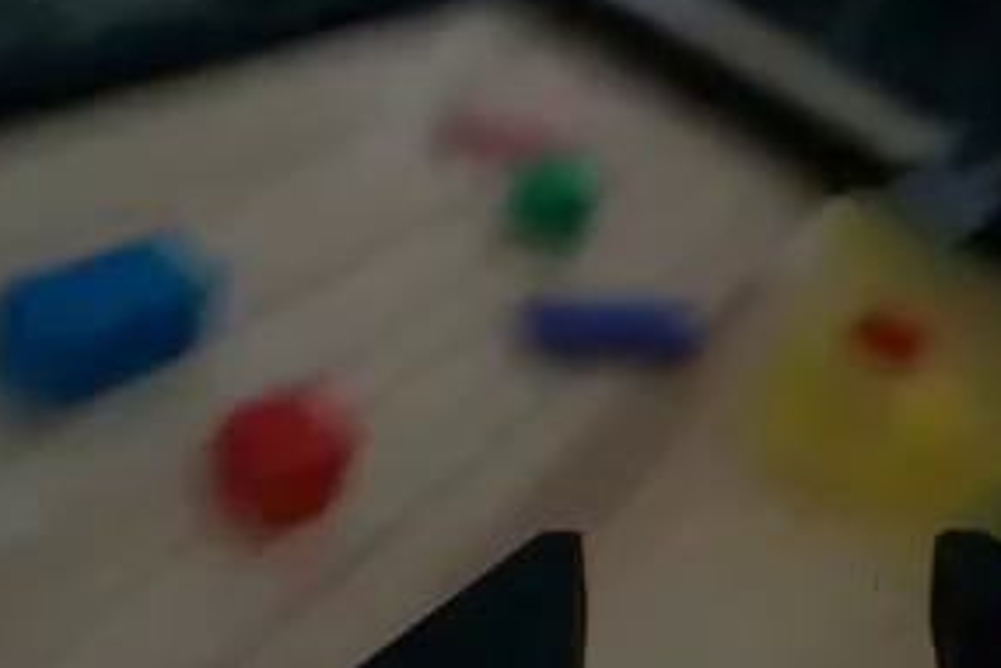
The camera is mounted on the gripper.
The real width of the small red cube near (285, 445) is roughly 3.9 cm.
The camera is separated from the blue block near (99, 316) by 33.9 cm.
